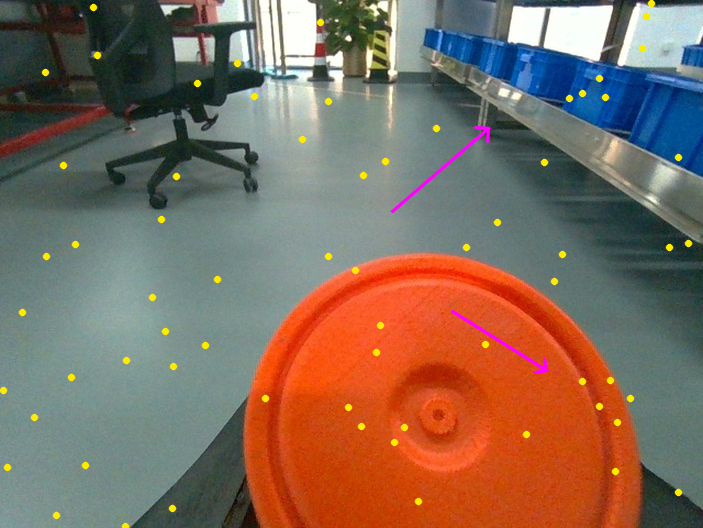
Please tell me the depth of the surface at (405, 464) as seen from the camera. It's roughly 0.06 m from the lens.
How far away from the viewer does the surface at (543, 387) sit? About 0.06 m.
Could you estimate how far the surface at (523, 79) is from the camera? 1.71 m from the camera.
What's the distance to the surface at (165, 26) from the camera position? Close to 1.46 m.
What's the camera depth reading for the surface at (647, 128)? Estimated at 1.02 m.
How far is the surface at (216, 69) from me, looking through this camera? It's about 1.58 m away.
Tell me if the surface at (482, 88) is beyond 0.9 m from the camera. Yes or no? yes
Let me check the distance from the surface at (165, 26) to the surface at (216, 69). About 0.20 m.
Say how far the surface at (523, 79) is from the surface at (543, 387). Roughly 1.93 m.
